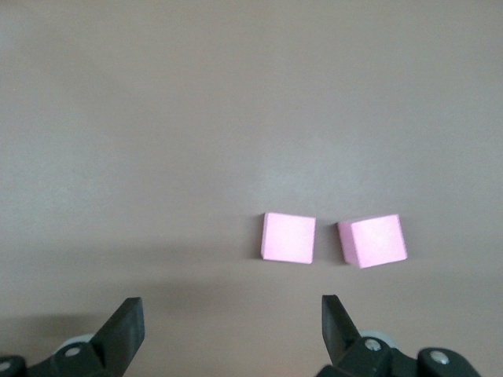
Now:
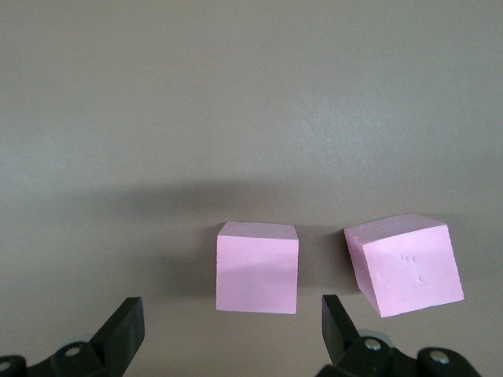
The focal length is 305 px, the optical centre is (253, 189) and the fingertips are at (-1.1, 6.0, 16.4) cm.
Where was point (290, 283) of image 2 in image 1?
[308, 245]
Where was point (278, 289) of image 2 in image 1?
[301, 248]
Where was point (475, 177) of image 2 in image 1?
[415, 195]
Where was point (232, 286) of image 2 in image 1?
[274, 245]
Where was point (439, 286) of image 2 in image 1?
[393, 250]
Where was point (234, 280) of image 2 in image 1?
[276, 241]
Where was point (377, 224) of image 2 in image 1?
[358, 218]
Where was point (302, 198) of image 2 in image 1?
[314, 201]
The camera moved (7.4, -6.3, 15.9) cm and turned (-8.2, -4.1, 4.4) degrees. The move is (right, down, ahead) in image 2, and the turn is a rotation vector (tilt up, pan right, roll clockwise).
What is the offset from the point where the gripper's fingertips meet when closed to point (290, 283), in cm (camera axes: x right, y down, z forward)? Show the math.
Same point in image 1: (308, 245)
Lens distortion: small
Corrected for the turn = (308, 245) rotated by (8.2, 4.1, -4.4) degrees = (332, 196)
Parallax in y = 196 - 283 = -87 px
Pixels from centre = 196 - 189 = 7 px
Depth = (focal length * move down - pixels from centre * move ahead) / parallax = (305 * (-6.3) - 7 * 15.9) / (-87) = (-1921.5 - 111.3) / (-87) = -2032.8 / (-87) = 23.4 cm
Right of the camera = (x - centre x) * depth / focal length = (290 - 253) * 23.4 / 305 = 2.8 cm
Down from the camera = (y - centre y) * depth / focal length = (283 - 189) * 23.4 / 305 = 7.2 cm
From the fingertips = (right, down, depth) - fingertips = (2.8, 7.2, 23.4) - (-1.1, 6.0, 16.4) = (3.9, 1.2, 7.0) cm
If I closed now, would that point be between the fingertips? no
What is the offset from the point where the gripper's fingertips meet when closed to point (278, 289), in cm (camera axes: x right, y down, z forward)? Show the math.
Same point in image 1: (301, 248)
Lens distortion: small
Corrected for the turn = (301, 248) rotated by (8.2, 4.1, -4.4) degrees = (325, 200)
Parallax in y = 200 - 289 = -89 px
Pixels from centre = 200 - 189 = 11 px
Depth = (focal length * move down - pixels from centre * move ahead) / parallax = (305 * (-6.3) - 11 * 15.9) / (-89) = (-1921.5 - 174.9) / (-89) = -2096.4 / (-89) = 23.6 cm
Right of the camera = (x - centre x) * depth / focal length = (278 - 253) * 23.6 / 305 = 1.9 cm
Down from the camera = (y - centre y) * depth / focal length = (289 - 189) * 23.6 / 305 = 7.7 cm
From the fingertips = (right, down, depth) - fingertips = (1.9, 7.7, 23.6) - (-1.1, 6.0, 16.4) = (3.0, 1.7, 7.2) cm
If I closed now, would that point be between the fingertips? no
